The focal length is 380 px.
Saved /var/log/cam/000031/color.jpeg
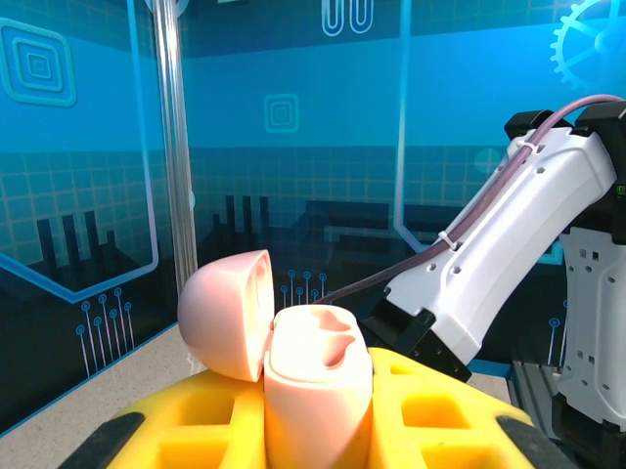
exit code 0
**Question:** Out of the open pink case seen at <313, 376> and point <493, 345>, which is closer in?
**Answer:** the open pink case seen at <313, 376>

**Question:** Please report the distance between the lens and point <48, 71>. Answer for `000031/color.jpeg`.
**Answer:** roughly 602 mm

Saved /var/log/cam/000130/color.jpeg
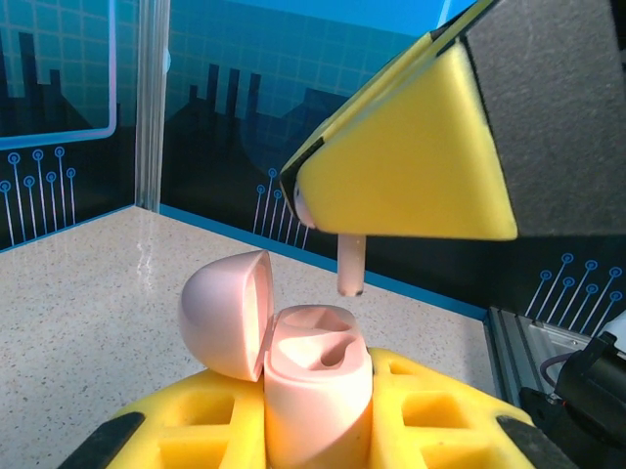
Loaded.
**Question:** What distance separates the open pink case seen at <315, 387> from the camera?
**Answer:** roughly 61 mm

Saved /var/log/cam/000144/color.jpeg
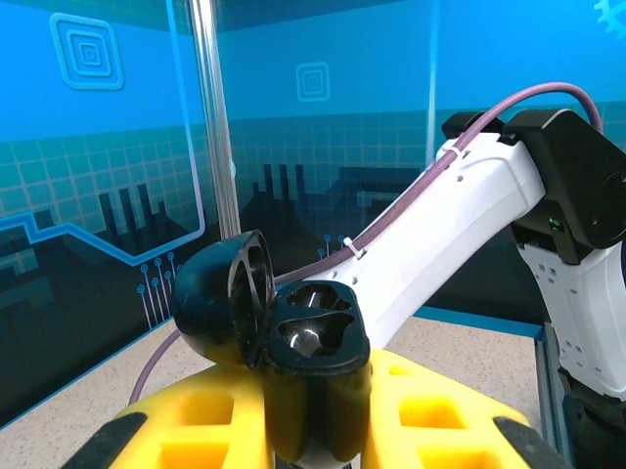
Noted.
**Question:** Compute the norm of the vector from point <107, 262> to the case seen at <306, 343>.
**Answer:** roughly 749 mm

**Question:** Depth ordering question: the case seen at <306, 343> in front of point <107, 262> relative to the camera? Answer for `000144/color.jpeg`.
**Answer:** yes

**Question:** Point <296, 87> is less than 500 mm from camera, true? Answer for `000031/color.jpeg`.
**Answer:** no

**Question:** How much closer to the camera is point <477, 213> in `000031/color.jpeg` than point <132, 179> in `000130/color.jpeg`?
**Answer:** 523 mm

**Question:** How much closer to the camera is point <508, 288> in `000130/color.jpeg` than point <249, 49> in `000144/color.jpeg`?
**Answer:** 160 mm

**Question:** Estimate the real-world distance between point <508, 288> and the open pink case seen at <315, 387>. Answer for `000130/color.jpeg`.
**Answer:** roughly 700 mm

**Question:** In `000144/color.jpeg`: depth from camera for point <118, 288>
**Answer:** roughly 743 mm

